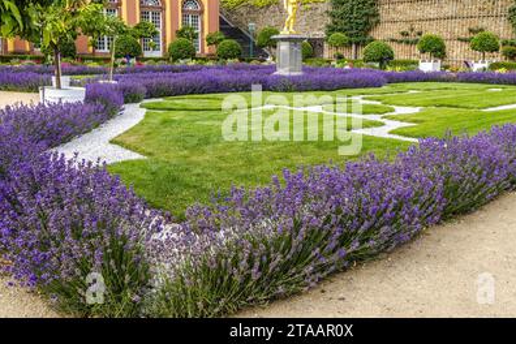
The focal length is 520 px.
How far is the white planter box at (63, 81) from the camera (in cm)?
1121.9
